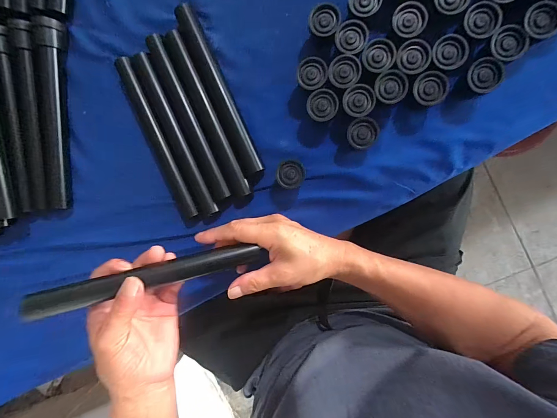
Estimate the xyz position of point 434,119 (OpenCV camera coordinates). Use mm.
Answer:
(184, -105, 317)

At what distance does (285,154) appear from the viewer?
0.347 m

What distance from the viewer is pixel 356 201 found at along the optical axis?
341 mm

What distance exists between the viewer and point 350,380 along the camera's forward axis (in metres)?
0.283

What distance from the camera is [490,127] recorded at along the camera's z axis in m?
0.304

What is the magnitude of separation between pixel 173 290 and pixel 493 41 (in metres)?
0.426

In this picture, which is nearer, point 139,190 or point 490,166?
point 139,190

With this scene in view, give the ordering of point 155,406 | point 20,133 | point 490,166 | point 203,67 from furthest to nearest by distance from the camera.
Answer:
1. point 490,166
2. point 20,133
3. point 203,67
4. point 155,406

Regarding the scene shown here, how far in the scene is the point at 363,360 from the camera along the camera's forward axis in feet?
1.000

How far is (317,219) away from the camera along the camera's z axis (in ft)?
1.143

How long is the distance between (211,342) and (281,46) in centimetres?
50.1

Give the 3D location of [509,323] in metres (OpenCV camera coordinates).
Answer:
(0.240, 0.119, 0.280)

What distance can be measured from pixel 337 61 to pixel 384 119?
87mm

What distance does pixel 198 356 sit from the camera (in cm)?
50.7

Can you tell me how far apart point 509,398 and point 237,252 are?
263 mm

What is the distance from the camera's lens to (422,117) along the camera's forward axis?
319 mm

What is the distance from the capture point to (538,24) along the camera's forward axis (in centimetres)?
26.3

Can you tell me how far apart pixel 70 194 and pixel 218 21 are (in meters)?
0.314

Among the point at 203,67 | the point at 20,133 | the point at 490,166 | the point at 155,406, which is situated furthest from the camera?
the point at 490,166

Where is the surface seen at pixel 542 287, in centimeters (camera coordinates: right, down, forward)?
(91.4, 27.0, 93.2)

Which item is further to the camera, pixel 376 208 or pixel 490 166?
pixel 490 166

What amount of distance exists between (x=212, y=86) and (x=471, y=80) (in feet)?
0.945
